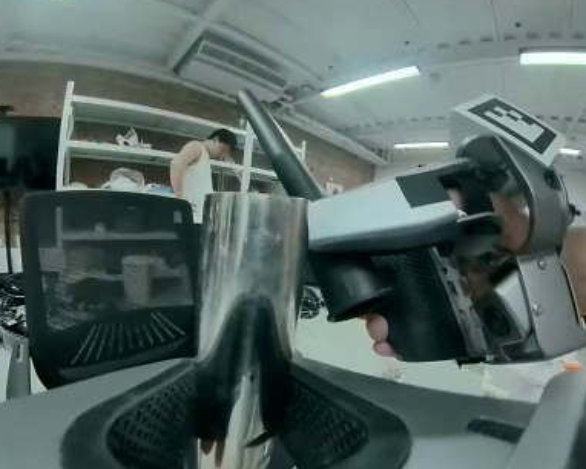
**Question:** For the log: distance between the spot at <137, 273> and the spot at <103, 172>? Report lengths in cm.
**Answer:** about 255.7cm

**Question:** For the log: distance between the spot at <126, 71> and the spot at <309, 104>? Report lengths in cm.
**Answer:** about 326.7cm

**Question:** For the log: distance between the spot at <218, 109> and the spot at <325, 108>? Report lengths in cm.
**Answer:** about 219.1cm

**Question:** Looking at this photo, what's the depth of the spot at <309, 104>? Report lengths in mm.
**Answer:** about 4361mm

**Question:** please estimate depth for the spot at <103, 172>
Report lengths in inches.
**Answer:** about 84.5in

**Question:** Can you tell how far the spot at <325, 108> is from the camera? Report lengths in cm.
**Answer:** about 439.1cm

